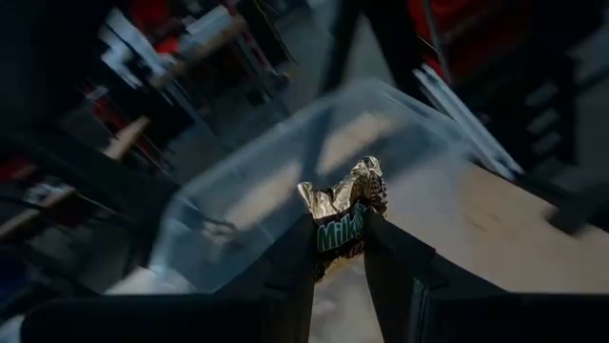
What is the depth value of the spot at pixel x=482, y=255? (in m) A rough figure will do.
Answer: approximately 0.28 meters
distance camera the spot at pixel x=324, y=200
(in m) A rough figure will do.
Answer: approximately 0.10 meters
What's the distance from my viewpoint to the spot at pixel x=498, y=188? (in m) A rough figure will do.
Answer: approximately 0.32 meters
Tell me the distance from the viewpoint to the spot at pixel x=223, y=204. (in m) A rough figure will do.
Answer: approximately 0.35 meters
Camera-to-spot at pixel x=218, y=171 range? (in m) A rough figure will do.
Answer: approximately 0.33 meters
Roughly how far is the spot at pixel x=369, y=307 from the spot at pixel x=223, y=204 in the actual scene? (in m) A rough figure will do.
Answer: approximately 0.19 meters
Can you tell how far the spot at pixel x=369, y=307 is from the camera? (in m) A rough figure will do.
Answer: approximately 0.29 meters
